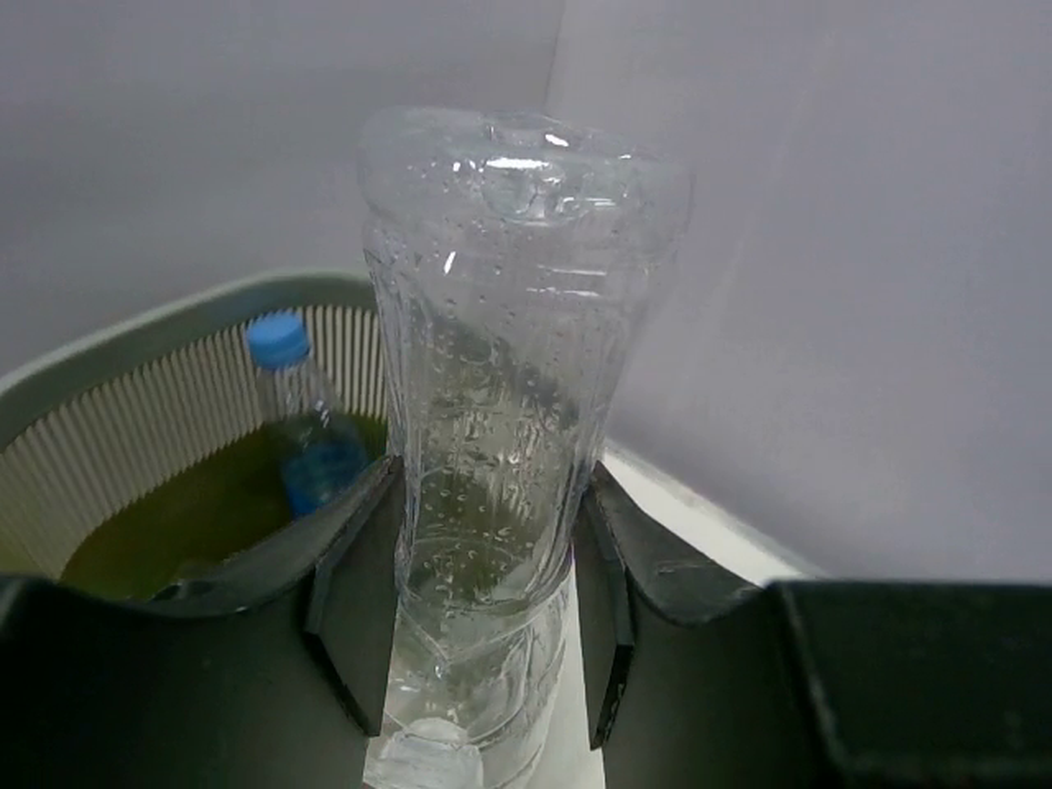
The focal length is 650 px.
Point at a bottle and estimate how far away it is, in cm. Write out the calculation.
Location: (316, 439)
Edges: (265, 422), (337, 398)
Apparent size = sqrt((337 - 265)^2 + (422 - 398)^2) = 76 px
Actual size ≈ 4.8 cm
Distance = focal length * actual size / apparent size = 650 * 4.8 / 76 = 41.1 cm
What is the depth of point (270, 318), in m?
0.389
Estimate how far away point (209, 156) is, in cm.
42.1
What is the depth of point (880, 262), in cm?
54.6
